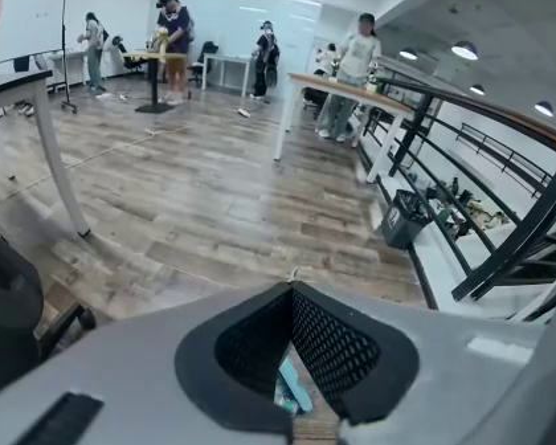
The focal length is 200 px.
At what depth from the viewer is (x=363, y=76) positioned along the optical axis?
1.713 meters

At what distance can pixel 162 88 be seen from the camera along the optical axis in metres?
3.043

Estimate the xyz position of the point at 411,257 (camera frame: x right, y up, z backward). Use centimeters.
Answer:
(83.6, -25.3, -114.3)

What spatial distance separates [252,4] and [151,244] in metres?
5.154

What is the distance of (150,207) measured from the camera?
105.5 cm

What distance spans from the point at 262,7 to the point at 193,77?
90.31 inches

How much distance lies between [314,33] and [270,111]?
2429mm

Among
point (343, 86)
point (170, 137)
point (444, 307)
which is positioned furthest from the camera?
point (170, 137)

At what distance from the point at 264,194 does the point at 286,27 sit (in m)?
4.384

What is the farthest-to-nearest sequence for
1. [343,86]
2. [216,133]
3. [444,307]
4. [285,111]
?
[216,133], [285,111], [343,86], [444,307]

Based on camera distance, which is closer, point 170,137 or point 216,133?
point 170,137

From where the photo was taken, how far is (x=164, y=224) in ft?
3.281

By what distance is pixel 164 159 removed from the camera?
1.409 meters

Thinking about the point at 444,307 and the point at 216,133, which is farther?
the point at 216,133

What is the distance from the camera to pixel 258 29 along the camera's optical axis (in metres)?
3.178

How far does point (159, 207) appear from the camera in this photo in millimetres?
1069

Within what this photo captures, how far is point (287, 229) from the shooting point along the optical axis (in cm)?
115.8

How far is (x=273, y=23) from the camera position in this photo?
9.984 feet

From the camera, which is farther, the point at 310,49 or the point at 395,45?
the point at 395,45

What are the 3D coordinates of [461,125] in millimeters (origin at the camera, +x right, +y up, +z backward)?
(6963, 3348, -5224)

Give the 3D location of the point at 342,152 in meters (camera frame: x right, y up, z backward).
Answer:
(0.763, 0.809, -2.189)

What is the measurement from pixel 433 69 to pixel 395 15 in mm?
4151

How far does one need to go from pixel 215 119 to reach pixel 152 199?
1.585m
